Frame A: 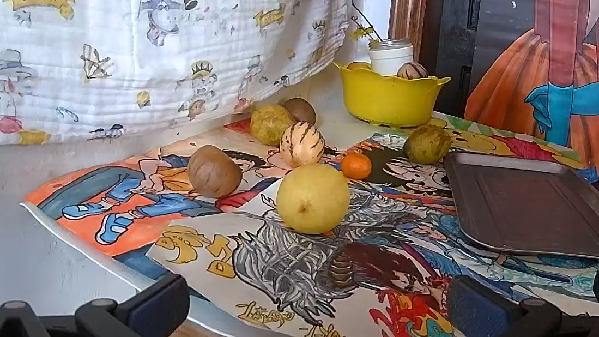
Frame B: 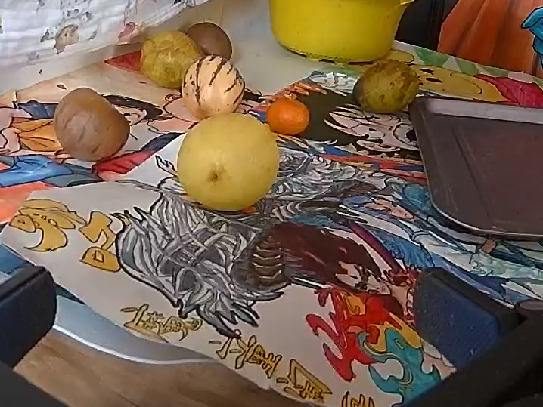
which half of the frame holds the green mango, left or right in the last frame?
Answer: Right
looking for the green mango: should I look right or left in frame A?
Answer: Right
